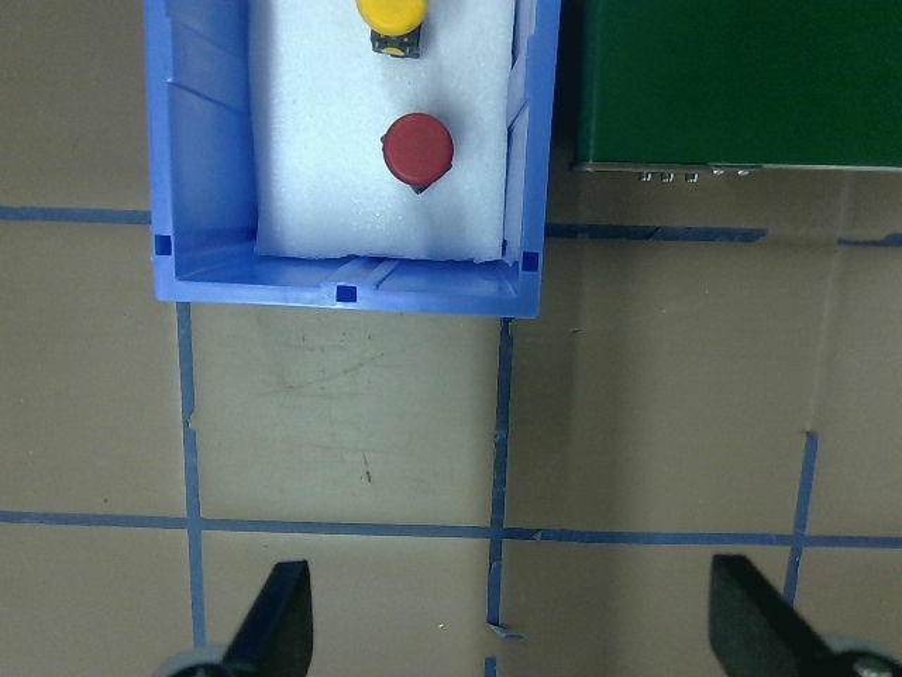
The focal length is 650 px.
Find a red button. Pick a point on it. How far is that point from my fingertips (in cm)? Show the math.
Where the fingertips would meet: at (505, 575), depth ≈ 16.0 cm
Red button: at (417, 147), depth ≈ 35.1 cm
Ahead = object depth − fingertip depth = 35.1 − 16.0 = 19.1 cm
Right of the fingertips ≈ -3.2 cm
Down from the fingertips ≈ -16.2 cm
Distance = √(ahead² + right² + down²) = √(19.1² + (-3.2)² + (-16.2)²) = 25.2 cm
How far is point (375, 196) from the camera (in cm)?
43.4
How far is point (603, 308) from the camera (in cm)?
48.3
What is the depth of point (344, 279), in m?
0.353
